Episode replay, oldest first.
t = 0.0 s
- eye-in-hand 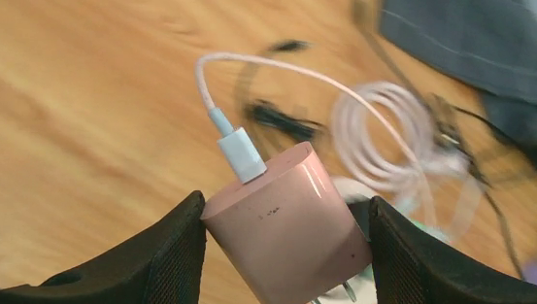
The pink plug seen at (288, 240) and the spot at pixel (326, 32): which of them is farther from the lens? The spot at pixel (326, 32)
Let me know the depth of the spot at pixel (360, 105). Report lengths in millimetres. Approximately 376 millimetres
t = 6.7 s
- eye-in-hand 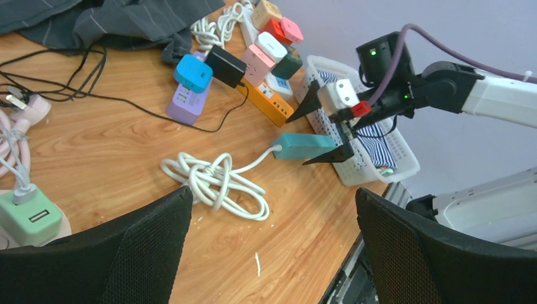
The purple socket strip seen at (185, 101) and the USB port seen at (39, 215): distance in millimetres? Approximately 260 millimetres
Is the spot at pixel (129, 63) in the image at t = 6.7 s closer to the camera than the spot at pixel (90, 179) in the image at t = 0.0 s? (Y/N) N
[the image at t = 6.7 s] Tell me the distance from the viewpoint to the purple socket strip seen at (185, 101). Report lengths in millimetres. Approximately 432 millimetres
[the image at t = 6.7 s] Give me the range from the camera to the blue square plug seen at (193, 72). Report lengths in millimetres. Approximately 455 millimetres
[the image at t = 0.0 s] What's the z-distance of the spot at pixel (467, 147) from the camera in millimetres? Approximately 443 millimetres
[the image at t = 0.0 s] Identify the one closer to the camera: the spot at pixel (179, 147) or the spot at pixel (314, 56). The spot at pixel (179, 147)
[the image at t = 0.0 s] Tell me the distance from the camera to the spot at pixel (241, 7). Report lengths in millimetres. Approximately 351 millimetres
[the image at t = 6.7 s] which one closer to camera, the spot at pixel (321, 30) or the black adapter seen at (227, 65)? The black adapter seen at (227, 65)
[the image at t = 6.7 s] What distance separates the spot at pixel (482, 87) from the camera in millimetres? Approximately 369 millimetres
